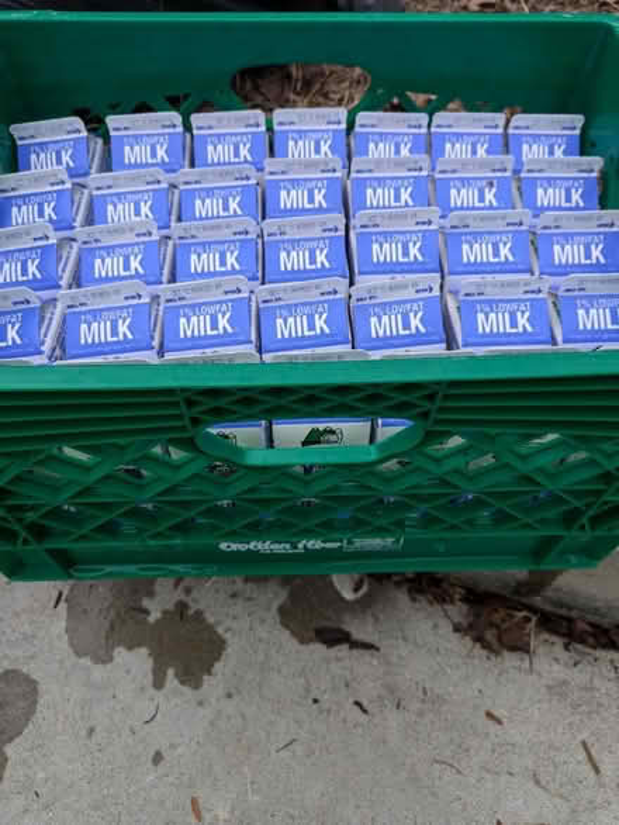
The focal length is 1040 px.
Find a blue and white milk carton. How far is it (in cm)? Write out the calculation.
Pixel: (501, 314)
Endpoints: (446, 316), (554, 313)
Apparent span = √((554 - 446)² + (316 - 313)²) = 108 px
True span ≈ 8.1 cm
Depth = focal length · true span / apparent span = 1040 · 8.1 / 108 = 78.0 cm
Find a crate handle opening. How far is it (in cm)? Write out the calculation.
Pixel: (311, 454)
Endpoints: (207, 454), (421, 439)
Apparent span = √((421 - 207)² + (454 - 439)²) = 215 px
True span ≈ 14.2 cm
Depth = focal length · true span / apparent span = 1040 · 14.2 / 215 = 68.7 cm
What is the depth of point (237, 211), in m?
0.855
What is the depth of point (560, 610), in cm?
98.2
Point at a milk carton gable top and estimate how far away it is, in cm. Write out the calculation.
Pixel: (144, 123)
Endpoints: (106, 123), (182, 121)
Apparent span = √((182 - 106)² + (123 - 121)²) = 76 px
True span ≈ 6.5 cm
Depth = focal length · true span / apparent span = 1040 · 6.5 / 76 = 88.9 cm
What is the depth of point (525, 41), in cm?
89.5
